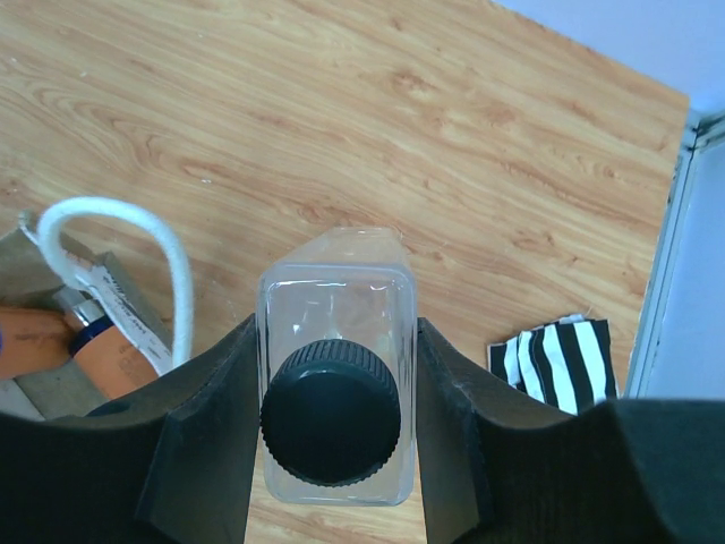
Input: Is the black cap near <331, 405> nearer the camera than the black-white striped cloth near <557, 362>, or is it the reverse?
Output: The black cap
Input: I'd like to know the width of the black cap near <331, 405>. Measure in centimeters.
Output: 3 centimeters
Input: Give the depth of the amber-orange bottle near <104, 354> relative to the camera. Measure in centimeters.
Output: 37 centimeters
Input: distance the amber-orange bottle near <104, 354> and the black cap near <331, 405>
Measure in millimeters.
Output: 334 millimeters
